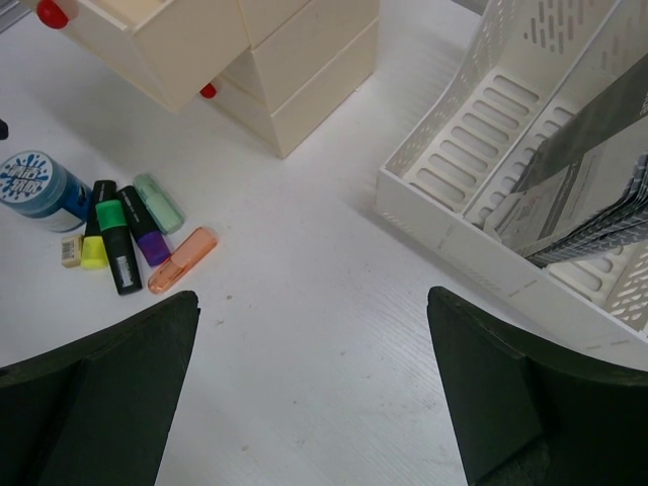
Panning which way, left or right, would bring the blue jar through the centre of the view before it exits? left
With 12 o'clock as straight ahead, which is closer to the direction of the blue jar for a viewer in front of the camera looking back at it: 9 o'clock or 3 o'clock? 3 o'clock
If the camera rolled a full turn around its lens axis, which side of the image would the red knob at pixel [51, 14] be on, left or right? left
